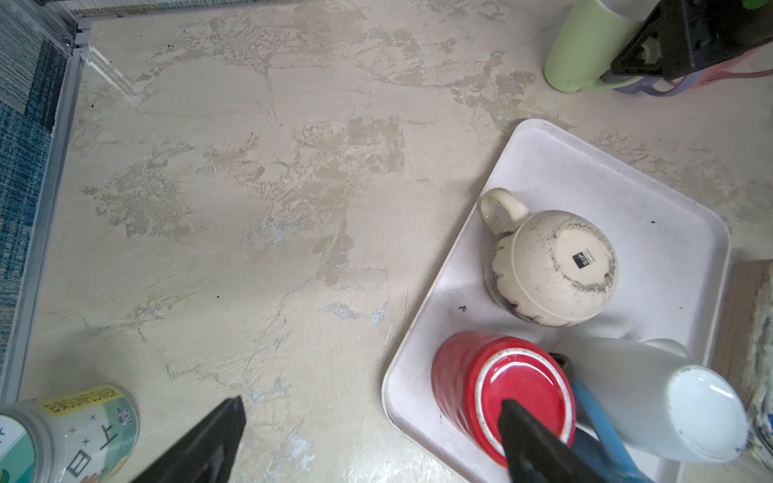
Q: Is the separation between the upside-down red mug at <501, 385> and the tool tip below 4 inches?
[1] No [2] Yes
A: [1] No
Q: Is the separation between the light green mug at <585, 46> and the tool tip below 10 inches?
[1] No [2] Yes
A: [1] No
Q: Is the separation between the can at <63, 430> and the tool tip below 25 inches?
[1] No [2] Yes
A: [2] Yes
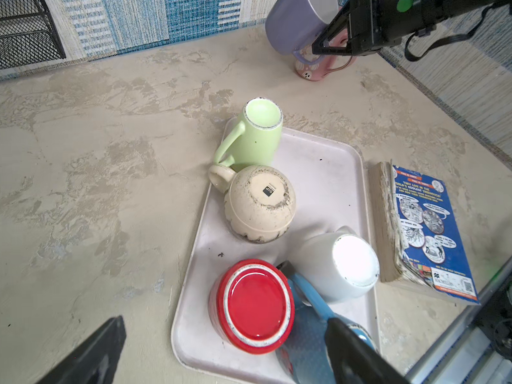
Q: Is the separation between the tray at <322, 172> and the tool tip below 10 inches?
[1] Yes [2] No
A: [2] No
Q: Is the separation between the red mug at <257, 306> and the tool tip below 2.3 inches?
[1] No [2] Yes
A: [1] No
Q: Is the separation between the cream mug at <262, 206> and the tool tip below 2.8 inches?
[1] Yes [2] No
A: [2] No
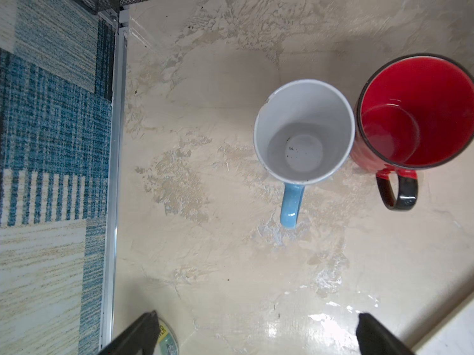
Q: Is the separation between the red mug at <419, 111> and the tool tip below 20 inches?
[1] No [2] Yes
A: [2] Yes
